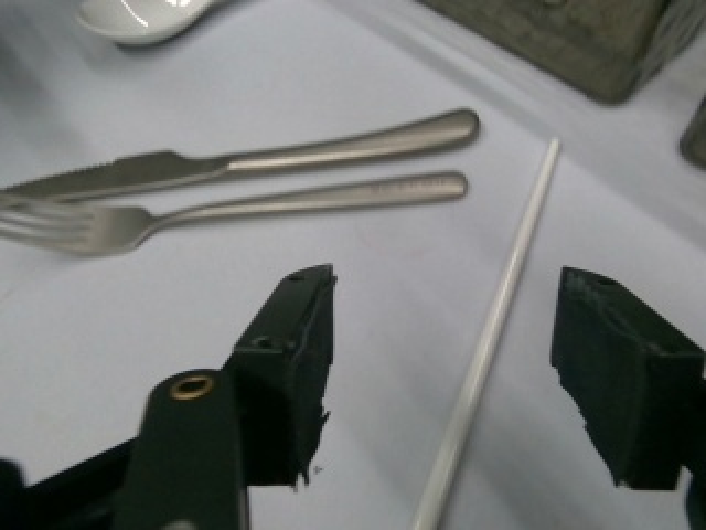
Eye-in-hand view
closest to lens, the spot at pixel <685, 204> or the spot at pixel <698, 69> = the spot at pixel <685, 204>
depth to the chopstick at <493, 332> = 15.9 centimeters
depth reading for the spot at pixel <245, 49> = 25.8 centimeters
d(the chopstick at <493, 332>, the spot at pixel <245, 49>) = 19.7 centimeters
